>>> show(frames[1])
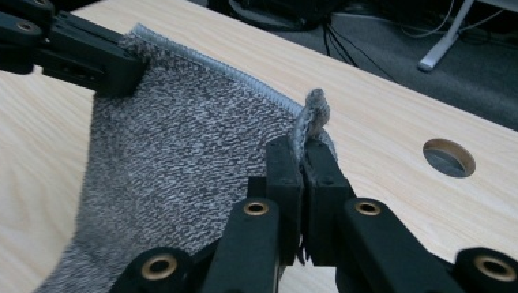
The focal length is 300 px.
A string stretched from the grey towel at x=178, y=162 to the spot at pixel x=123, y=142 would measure 0.035 m.
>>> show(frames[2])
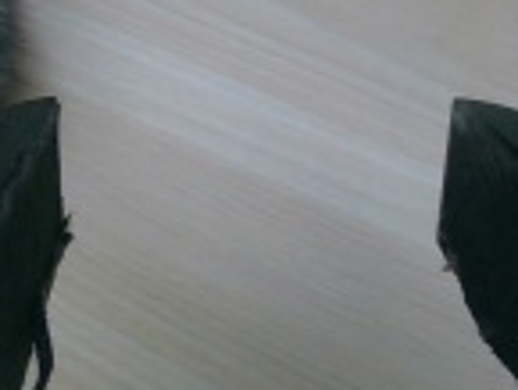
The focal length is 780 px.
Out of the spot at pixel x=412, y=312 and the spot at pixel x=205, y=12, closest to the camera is the spot at pixel x=412, y=312.
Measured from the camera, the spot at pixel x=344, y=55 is 0.192 m away.
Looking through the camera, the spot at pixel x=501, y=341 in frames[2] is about 0.092 m away.
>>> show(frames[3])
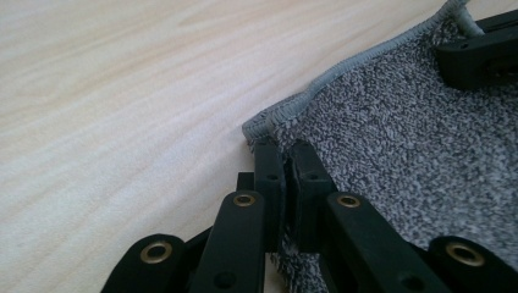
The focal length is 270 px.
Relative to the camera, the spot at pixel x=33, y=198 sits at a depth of 0.108 m.
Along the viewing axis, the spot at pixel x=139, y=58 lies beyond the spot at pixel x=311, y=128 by 0.022 m.
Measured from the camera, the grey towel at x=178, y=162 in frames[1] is 0.142 m away.
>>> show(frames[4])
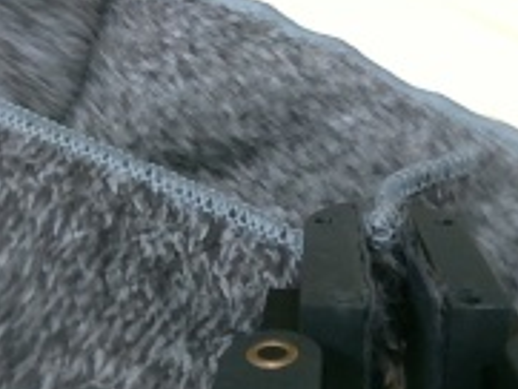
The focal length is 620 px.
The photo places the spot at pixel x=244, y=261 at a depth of 0.110 m.
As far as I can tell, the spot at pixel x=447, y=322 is 0.072 m from the camera.
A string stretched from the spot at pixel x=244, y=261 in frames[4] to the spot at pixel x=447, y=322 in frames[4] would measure 0.045 m.
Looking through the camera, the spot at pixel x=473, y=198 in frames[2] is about 0.097 m away.
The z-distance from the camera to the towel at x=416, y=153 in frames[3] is 0.123 m.
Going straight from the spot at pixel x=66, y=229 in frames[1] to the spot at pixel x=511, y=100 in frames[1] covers 1.739 m.
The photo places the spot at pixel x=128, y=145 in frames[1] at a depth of 0.154 m.
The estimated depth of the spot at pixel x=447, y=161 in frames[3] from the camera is 0.123 m.
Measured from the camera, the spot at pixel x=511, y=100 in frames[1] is 1.326 m away.
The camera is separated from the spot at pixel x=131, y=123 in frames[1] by 0.151 m.
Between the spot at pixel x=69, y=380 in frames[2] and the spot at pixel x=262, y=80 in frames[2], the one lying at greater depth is the spot at pixel x=262, y=80 in frames[2].
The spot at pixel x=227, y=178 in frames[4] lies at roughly 0.133 m from the camera.
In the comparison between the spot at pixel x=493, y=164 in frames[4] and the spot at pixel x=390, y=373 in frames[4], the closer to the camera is the spot at pixel x=390, y=373 in frames[4].
